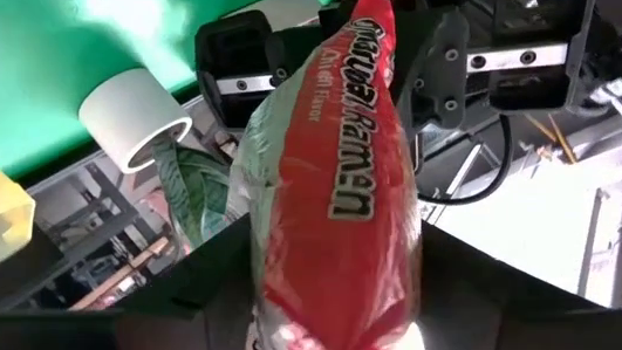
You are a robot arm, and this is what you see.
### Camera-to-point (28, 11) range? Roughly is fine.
246 mm.

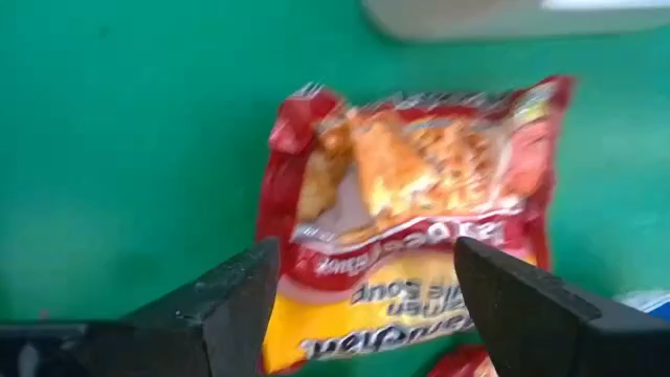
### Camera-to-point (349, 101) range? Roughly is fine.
141 mm.

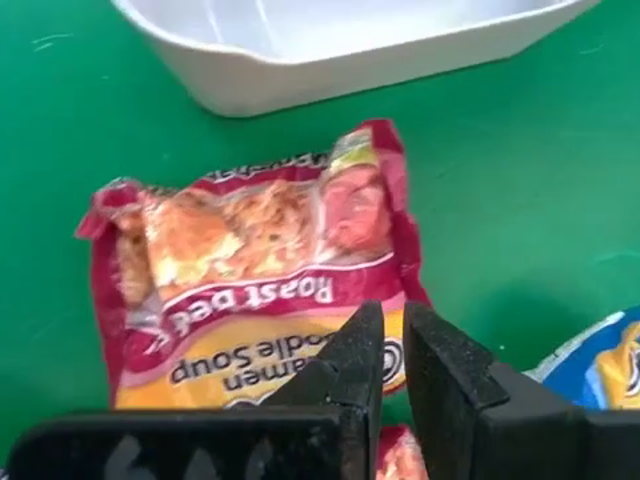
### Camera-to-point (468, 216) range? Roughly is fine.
204 mm.

